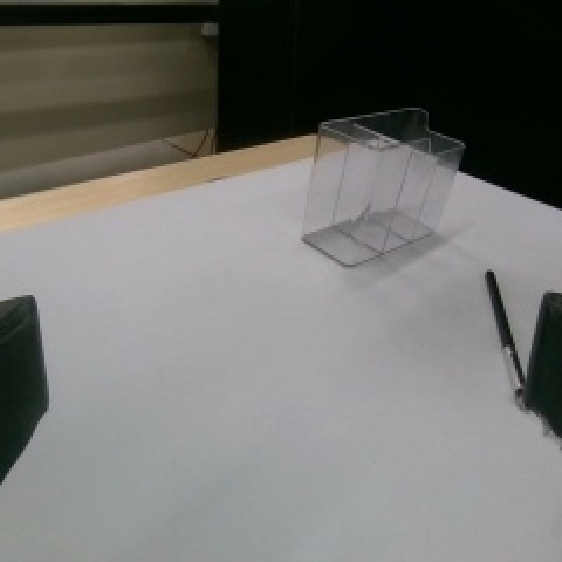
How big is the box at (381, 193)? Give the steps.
Actual span ≈ 13.2 cm
Edge pixels: (370, 258), (396, 110)
Span in pixels = √((396 - 370)² + (258 - 110)²) = 150 px
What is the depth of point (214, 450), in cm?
25.2
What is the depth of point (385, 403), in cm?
29.0
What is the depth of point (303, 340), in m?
0.328
